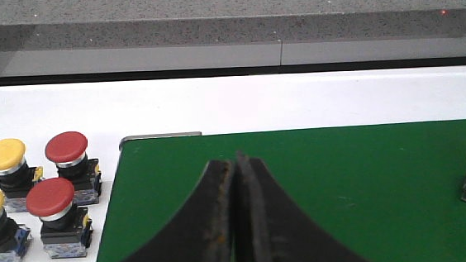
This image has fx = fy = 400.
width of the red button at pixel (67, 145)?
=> The span of the red button at pixel (67, 145) from edge to edge is 1.5 inches.
